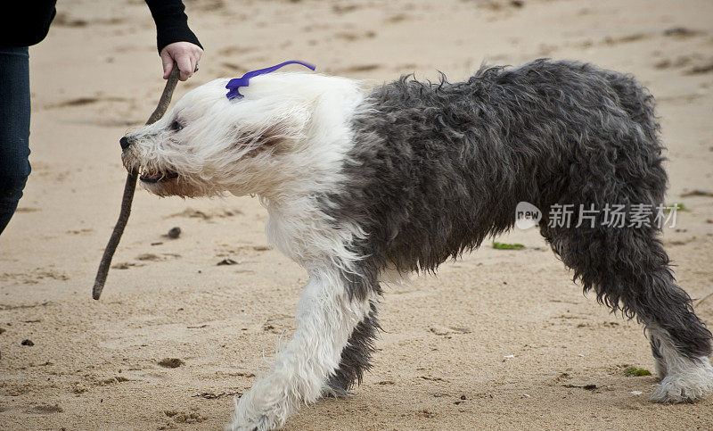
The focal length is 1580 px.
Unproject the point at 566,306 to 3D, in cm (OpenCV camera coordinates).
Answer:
(130, 56, 980)

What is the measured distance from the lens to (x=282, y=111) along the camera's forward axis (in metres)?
6.50

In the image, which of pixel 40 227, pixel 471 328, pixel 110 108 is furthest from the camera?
pixel 110 108

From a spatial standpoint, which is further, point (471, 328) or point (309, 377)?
point (471, 328)

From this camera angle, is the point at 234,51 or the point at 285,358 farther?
the point at 234,51

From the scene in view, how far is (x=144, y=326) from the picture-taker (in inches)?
360

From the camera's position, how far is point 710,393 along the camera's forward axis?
7.48 m

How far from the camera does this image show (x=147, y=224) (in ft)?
41.3

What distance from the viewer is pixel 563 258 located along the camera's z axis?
7691 millimetres

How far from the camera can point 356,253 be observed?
21.9 feet

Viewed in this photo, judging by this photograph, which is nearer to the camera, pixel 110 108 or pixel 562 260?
pixel 562 260

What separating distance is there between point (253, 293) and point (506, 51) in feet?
37.9

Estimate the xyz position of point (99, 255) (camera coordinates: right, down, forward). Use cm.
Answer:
(-185, 29, 1141)

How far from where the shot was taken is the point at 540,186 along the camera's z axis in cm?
719

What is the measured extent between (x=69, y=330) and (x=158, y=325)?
1.68 feet

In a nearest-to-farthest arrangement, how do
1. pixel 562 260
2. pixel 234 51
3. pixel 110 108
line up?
pixel 562 260
pixel 110 108
pixel 234 51

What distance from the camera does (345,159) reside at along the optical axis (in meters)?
6.56

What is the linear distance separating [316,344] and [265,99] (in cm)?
105

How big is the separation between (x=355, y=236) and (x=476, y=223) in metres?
0.75

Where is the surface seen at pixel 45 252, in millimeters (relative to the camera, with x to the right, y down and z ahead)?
(-2265, 267, 11531)

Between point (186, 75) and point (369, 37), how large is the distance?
15.6 m

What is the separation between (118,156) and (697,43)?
866 centimetres

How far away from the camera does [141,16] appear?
27.1 meters
